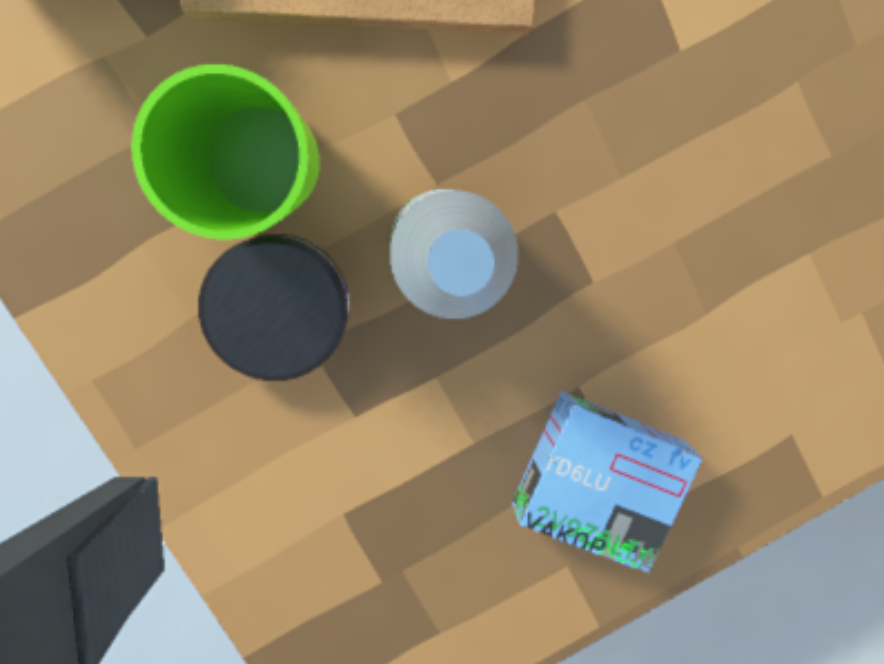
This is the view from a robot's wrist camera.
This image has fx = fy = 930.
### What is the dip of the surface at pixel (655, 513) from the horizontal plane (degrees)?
0°

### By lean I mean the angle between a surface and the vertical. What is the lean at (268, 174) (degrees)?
90°

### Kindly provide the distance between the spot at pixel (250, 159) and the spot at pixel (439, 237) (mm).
182mm

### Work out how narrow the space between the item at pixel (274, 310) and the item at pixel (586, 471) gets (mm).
142mm

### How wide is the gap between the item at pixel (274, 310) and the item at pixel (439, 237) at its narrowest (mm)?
32mm

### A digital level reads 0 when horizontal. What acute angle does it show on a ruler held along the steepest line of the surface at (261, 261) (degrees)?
0°

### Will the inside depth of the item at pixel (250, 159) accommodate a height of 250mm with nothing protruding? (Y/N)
N

